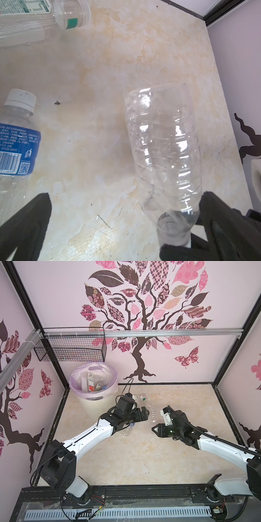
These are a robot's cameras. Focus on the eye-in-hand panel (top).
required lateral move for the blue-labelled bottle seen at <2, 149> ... left
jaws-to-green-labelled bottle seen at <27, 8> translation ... 119 mm to the left, then 107 mm up, then 172 mm forward
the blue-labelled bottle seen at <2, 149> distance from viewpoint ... 155 mm
